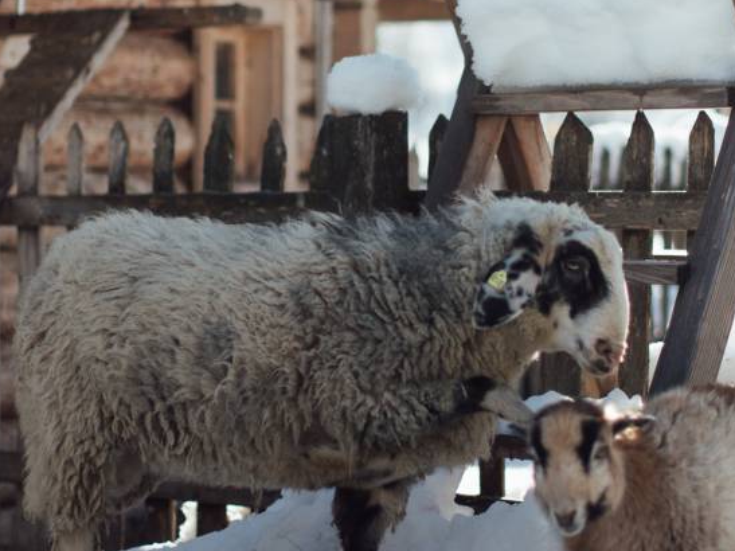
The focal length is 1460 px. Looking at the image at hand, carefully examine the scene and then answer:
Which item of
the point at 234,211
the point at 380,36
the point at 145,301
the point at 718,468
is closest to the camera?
the point at 718,468

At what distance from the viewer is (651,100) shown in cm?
470

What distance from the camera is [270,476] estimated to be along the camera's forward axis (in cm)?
451

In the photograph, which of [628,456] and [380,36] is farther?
[380,36]

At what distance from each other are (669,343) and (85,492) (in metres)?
1.88

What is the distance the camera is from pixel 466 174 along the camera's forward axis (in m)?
5.07

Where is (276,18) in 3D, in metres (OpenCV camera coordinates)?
(-0.69, -1.94, 11.01)

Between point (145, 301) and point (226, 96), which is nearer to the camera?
point (145, 301)

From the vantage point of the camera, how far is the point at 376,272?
4457 mm

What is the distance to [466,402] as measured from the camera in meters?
4.33

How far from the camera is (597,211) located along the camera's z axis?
509 cm

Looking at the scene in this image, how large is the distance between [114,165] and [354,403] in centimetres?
271

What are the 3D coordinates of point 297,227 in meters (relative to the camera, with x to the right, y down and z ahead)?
(-0.22, -0.15, 4.68)

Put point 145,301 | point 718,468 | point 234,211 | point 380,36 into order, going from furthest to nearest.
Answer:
point 380,36
point 234,211
point 145,301
point 718,468

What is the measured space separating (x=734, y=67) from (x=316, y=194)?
1694mm

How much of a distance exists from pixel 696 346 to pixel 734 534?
75 centimetres

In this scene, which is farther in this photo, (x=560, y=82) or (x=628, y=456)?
(x=560, y=82)

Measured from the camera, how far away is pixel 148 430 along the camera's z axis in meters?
4.52

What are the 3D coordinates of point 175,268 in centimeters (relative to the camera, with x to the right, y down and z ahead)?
(-60, -2, 458)

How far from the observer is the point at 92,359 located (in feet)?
15.1

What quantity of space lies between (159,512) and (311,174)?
1.81 m

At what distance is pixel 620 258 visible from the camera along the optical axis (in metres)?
4.22

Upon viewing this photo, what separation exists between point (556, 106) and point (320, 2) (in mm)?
6702
